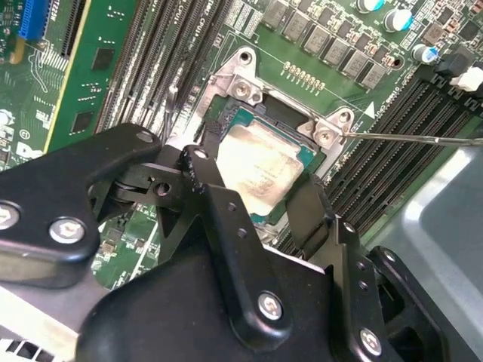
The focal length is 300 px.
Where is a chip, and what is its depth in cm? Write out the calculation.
Location: (297, 23)
Endpoints: (287, 38), (302, 16)
Apparent size = sqrt((302 - 287)^2 + (38 - 16)^2) = 27 px
Actual size ≈ 1.0 cm
Distance = focal length * actual size / apparent size = 300 * 1.0 / 27 = 11.1 cm
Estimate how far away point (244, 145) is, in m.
0.14
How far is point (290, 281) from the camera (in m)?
0.08
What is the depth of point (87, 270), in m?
0.06
